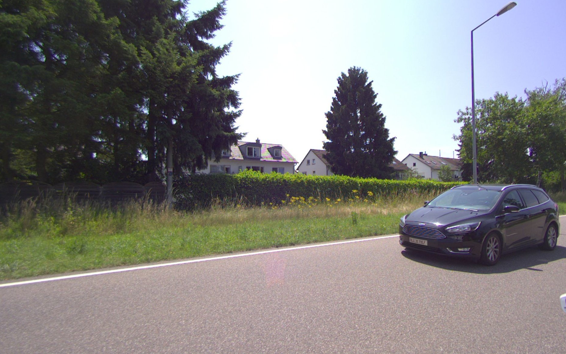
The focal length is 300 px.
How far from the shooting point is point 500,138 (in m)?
27.6

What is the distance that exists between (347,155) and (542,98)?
20.7m

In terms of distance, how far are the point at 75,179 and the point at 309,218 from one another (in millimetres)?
11300

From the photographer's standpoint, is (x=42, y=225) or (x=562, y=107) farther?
(x=562, y=107)

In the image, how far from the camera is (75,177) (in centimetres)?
1417

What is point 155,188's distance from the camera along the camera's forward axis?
52.4 feet

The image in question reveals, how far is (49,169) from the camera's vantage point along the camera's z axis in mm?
16880

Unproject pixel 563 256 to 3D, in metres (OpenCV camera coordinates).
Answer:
(5.57, 1.51, 5.88)

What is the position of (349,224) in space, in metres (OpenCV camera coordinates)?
(2.26, 1.55, 10.16)

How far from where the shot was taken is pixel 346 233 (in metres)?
8.26

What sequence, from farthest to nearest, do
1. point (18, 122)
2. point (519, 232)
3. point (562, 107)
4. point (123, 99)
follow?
point (562, 107) > point (123, 99) > point (18, 122) > point (519, 232)

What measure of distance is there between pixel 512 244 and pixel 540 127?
30.2 metres

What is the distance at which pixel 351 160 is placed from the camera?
3273 centimetres

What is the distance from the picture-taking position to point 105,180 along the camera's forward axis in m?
15.0

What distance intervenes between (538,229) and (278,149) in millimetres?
46964

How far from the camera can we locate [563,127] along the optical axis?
26325 millimetres

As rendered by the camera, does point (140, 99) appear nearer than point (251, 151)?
Yes

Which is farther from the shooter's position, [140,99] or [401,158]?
[401,158]

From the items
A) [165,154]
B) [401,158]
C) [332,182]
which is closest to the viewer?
[165,154]

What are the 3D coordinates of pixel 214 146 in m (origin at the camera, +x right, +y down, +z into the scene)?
(-4.09, -1.74, 17.95)

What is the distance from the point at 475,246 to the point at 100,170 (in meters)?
15.4

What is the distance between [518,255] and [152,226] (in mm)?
9084

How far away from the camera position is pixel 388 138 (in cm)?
3444
